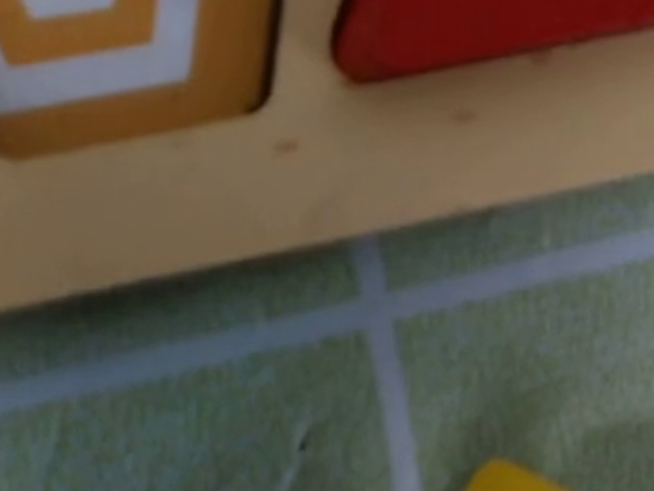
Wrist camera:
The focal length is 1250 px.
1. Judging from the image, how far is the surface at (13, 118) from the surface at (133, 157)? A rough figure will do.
about 1 centimeter
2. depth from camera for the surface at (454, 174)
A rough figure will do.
about 11 centimeters
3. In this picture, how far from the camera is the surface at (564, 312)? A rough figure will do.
about 12 centimeters
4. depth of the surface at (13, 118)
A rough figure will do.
about 10 centimeters
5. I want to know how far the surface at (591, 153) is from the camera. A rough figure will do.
about 12 centimeters
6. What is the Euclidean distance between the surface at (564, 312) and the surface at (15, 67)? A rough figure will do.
about 6 centimeters
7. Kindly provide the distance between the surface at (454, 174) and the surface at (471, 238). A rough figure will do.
about 1 centimeter
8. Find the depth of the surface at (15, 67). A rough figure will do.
about 10 centimeters
